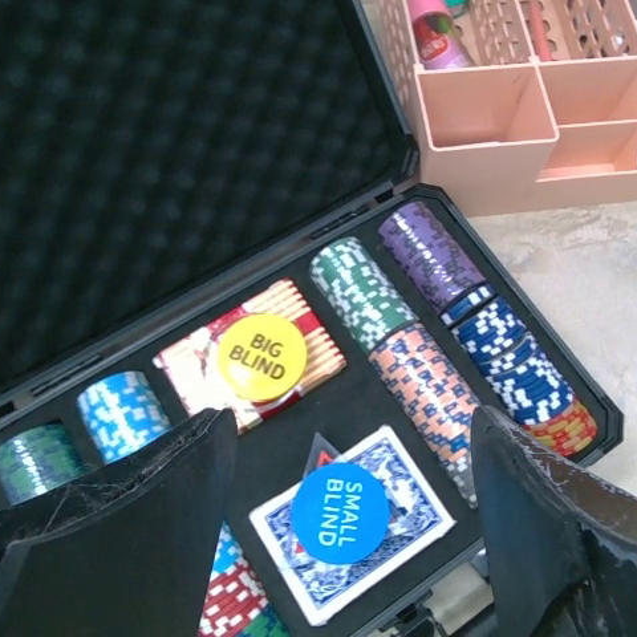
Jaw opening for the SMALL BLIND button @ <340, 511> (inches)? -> 2.0 in
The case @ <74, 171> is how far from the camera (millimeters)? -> 324 mm
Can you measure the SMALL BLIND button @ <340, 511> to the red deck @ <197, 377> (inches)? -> 4.4 in
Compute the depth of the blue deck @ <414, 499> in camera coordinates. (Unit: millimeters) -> 308 mm
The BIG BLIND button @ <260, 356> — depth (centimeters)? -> 31.4 cm
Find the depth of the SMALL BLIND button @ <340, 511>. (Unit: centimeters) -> 28.8 cm
